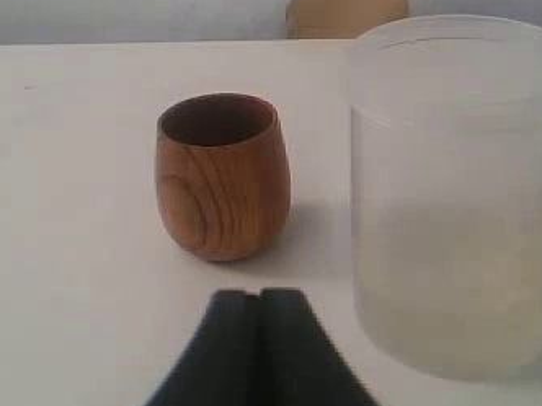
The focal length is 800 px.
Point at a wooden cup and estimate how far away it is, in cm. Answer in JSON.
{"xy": [222, 178], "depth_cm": 40.4}
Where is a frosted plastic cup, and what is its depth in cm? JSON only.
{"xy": [457, 193], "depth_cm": 32.2}
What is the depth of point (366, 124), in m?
0.327
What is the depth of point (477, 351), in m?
0.363
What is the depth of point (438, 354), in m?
0.366
